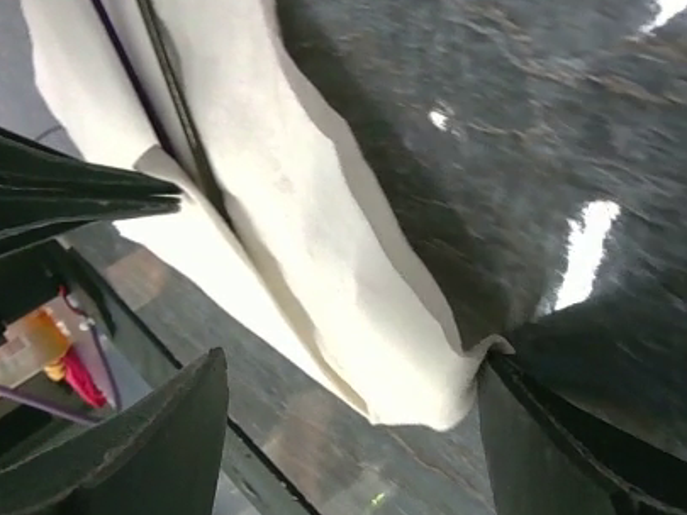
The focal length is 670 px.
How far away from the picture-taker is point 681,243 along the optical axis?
0.308 feet

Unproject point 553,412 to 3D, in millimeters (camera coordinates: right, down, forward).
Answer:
(33, 25, 104)

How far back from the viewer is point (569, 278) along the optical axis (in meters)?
0.116

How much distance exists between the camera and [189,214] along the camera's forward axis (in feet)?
0.752

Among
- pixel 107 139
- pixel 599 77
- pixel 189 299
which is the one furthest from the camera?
pixel 189 299

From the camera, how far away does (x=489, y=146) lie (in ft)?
0.372

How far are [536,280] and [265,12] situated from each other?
0.077 meters

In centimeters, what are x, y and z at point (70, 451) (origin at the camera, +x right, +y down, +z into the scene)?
(-3.8, 2.7, 9.2)

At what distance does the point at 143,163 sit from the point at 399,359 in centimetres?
10.8

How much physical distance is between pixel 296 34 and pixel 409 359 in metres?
0.079

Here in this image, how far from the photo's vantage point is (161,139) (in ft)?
0.715

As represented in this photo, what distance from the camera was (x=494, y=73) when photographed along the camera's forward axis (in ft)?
0.341

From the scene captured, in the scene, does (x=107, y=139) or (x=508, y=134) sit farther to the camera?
(x=107, y=139)

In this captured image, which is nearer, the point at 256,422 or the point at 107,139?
the point at 107,139

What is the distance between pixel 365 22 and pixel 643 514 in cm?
9.2

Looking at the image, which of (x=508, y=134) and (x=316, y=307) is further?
(x=316, y=307)

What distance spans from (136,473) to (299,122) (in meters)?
0.085

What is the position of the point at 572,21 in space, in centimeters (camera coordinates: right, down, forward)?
(3.1, -3.2, 8.9)

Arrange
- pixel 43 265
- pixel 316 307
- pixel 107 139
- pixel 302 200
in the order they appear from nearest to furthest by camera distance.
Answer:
pixel 302 200 → pixel 316 307 → pixel 107 139 → pixel 43 265

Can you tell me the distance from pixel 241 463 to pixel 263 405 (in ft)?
0.461

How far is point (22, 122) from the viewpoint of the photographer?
1.317ft

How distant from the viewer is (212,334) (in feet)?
1.081

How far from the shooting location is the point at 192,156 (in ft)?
0.666
